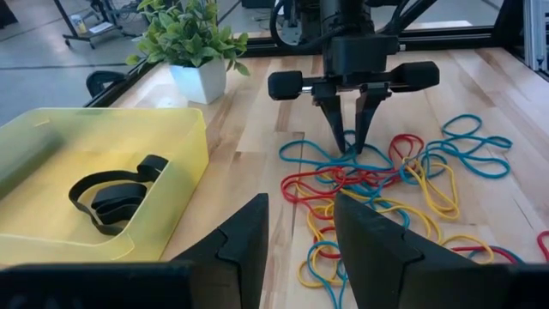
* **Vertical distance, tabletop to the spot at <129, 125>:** 4.1cm
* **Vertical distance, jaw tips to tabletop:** 13.6cm
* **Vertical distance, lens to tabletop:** 22.3cm
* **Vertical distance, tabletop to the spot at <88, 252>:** 6.2cm
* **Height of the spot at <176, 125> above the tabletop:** 4.3cm
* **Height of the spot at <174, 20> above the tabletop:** 13.4cm
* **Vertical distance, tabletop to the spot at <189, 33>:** 11.5cm
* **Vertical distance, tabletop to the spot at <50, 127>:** 3.9cm
